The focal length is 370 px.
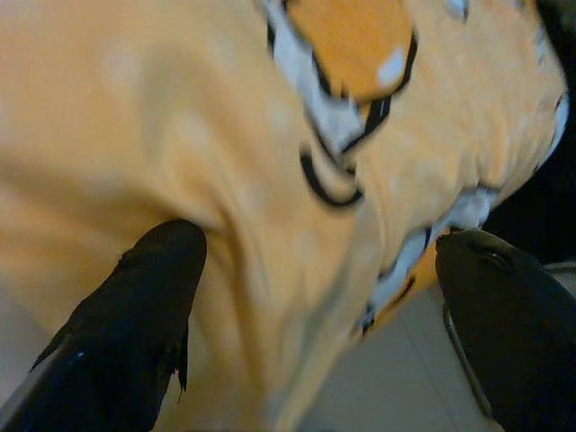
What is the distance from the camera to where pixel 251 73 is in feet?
0.368

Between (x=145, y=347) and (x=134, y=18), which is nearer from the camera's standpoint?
(x=145, y=347)

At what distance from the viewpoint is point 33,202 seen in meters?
0.084

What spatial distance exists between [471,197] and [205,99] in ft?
0.806

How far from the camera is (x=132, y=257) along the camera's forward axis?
0.252ft

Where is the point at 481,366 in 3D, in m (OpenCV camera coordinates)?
(0.043, 0.033, 0.080)

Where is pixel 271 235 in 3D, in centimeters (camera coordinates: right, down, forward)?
(-0.5, 0.6, 11.4)

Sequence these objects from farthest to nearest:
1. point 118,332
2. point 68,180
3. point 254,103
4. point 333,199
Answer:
point 333,199, point 254,103, point 68,180, point 118,332

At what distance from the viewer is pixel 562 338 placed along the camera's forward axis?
6.2cm

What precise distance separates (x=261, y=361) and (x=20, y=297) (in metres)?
0.069

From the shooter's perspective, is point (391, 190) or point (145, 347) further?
point (391, 190)

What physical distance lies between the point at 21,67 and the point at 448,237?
0.109 m

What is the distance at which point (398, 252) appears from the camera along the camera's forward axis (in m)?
0.194

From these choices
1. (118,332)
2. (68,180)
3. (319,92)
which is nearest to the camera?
(118,332)

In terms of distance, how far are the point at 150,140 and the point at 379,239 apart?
4.58 inches

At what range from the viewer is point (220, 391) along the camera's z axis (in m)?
0.120

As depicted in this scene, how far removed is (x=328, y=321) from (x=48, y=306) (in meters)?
0.100

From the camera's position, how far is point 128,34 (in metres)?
0.087

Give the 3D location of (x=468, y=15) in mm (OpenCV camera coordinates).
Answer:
(183, -203, 366)

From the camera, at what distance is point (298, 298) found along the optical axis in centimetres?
12.2

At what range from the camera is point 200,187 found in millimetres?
99

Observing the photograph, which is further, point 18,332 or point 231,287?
point 231,287
